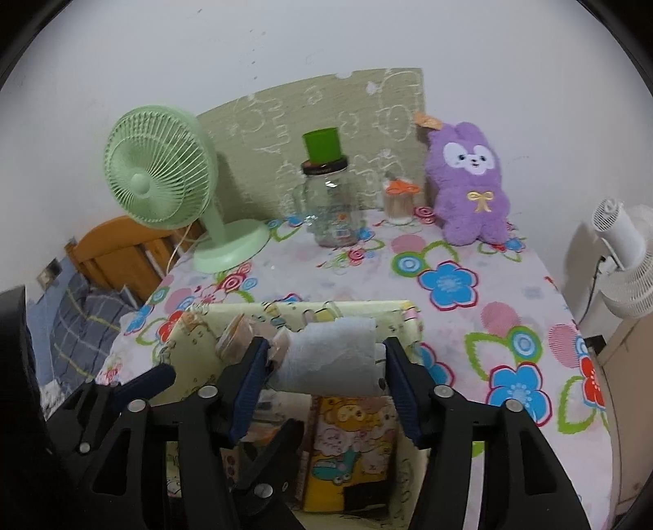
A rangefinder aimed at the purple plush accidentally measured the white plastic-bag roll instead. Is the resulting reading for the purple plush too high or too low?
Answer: too low
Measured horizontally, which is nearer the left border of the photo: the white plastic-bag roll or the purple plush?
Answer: the white plastic-bag roll
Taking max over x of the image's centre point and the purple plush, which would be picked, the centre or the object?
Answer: the object
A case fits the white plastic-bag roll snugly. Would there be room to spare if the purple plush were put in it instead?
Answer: no
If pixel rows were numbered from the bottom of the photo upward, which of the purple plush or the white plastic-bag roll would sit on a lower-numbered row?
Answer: the white plastic-bag roll
